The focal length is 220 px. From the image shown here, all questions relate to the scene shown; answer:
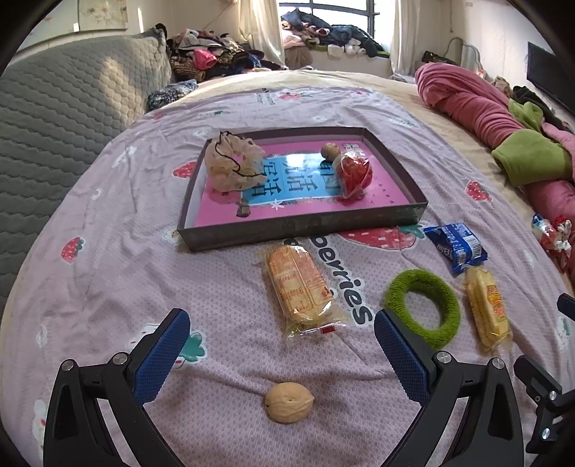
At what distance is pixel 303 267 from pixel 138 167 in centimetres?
41.9

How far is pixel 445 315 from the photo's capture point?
0.156 m

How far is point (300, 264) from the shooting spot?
0.194 meters

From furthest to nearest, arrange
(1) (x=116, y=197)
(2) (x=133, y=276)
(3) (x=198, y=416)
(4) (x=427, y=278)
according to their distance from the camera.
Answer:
1. (1) (x=116, y=197)
2. (2) (x=133, y=276)
3. (4) (x=427, y=278)
4. (3) (x=198, y=416)

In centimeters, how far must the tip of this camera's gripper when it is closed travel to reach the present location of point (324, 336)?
6.6

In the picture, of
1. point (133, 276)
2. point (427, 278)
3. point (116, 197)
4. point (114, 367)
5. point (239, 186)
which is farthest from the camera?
point (116, 197)

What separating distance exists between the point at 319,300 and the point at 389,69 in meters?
3.183

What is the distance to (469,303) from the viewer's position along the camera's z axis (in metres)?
0.165

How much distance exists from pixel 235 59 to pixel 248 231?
1.799 meters

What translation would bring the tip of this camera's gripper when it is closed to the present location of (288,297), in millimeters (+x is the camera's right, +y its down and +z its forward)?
(4, 6, 45)

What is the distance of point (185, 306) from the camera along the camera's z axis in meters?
0.194

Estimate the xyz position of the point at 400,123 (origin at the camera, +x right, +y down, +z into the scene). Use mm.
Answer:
(307, -325, 462)

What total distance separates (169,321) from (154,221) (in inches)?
9.11

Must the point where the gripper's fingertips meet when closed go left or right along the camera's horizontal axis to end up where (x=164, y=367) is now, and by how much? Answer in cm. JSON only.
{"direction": "left", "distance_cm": 5.3}

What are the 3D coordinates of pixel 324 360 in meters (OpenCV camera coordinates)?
(0.032, 0.090, 0.157)

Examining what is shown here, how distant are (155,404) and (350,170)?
324mm

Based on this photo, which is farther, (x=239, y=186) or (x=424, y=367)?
(x=239, y=186)

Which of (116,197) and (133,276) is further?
(116,197)

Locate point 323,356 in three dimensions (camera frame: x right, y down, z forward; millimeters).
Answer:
(32, 88, 160)

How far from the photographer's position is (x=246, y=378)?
0.493ft

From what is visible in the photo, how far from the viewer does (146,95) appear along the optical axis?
791mm

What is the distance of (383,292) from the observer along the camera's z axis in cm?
19.2

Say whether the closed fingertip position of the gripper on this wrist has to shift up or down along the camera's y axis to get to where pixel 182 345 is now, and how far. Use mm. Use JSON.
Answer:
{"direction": "down", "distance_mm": 17}

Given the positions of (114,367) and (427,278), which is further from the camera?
(427,278)

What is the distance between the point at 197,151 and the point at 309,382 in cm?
42.5

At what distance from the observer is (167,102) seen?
2.753ft

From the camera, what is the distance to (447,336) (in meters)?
0.135
